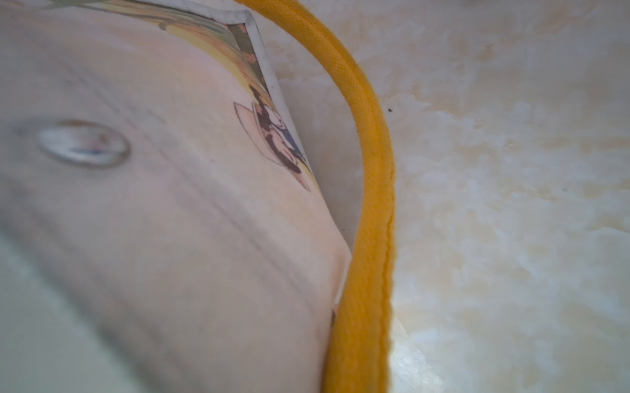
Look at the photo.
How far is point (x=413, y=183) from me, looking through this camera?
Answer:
around 0.236 metres
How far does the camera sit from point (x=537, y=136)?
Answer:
around 0.197 metres
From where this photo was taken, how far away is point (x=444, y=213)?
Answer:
around 0.226 metres
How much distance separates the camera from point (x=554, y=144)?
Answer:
around 0.193 metres
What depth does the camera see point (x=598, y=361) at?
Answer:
around 0.187 metres
